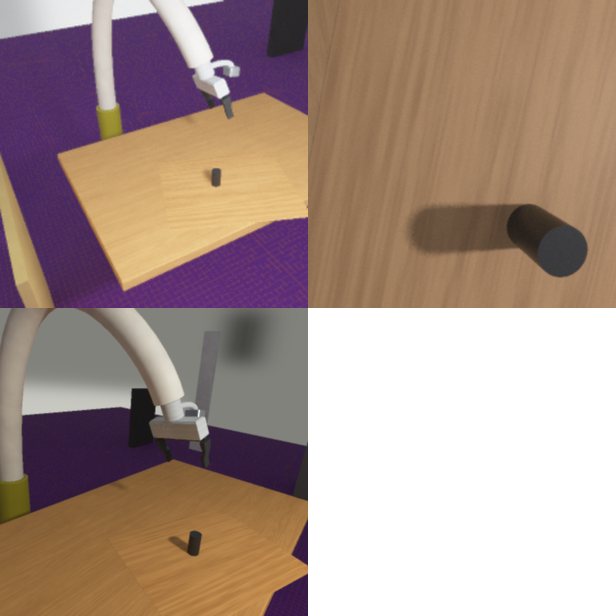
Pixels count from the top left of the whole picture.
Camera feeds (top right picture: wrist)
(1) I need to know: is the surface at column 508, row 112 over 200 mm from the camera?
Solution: yes
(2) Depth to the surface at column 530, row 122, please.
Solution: 279 mm
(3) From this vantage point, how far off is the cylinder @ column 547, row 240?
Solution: 239 mm
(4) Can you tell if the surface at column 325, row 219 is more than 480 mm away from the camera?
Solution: no
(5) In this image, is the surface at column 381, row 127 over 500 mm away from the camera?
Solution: no
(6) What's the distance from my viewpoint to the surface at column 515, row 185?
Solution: 281 mm
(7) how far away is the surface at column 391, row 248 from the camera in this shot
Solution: 269 mm
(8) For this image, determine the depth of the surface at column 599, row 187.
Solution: 294 mm
